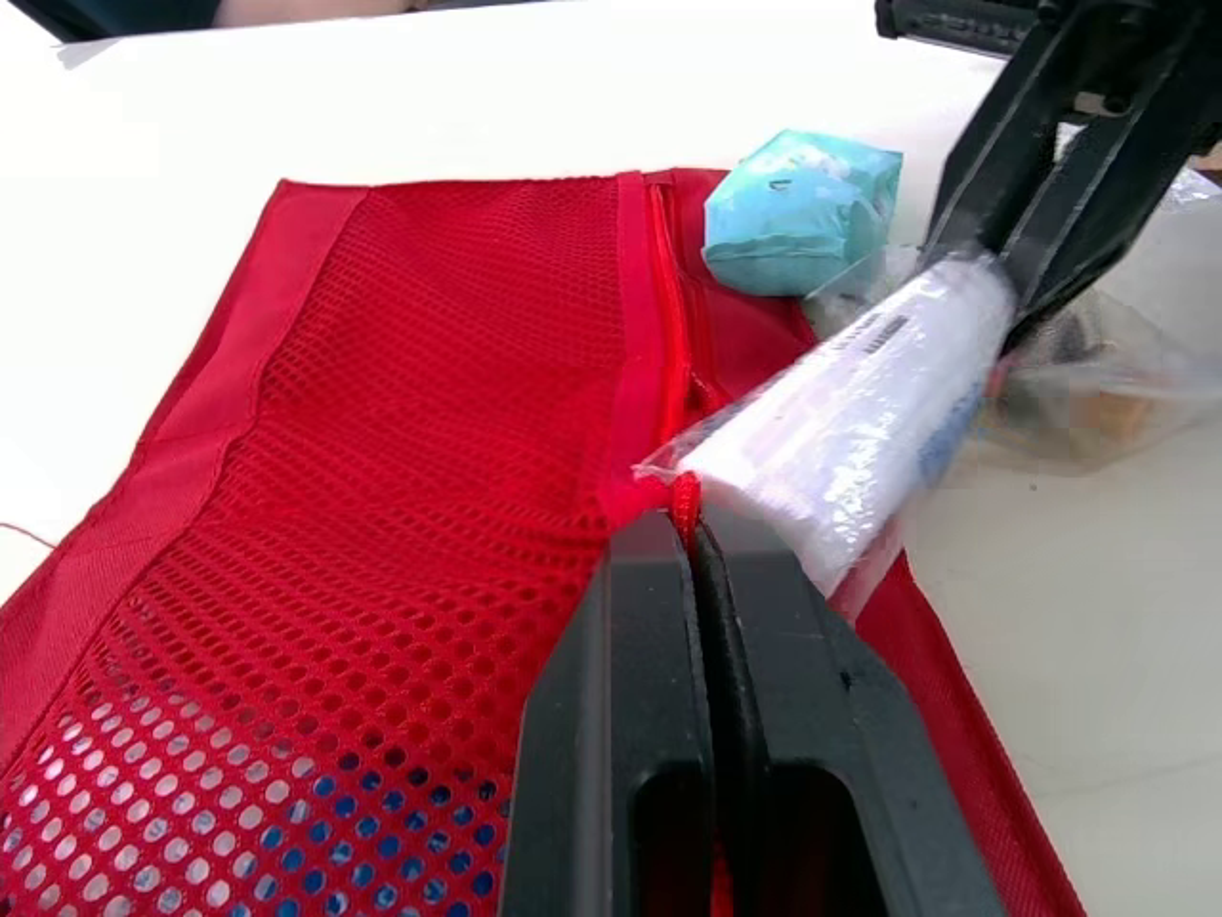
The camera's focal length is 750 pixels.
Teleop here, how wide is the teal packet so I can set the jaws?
roughly 0.052 meters

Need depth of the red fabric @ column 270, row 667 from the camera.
roughly 0.120 meters

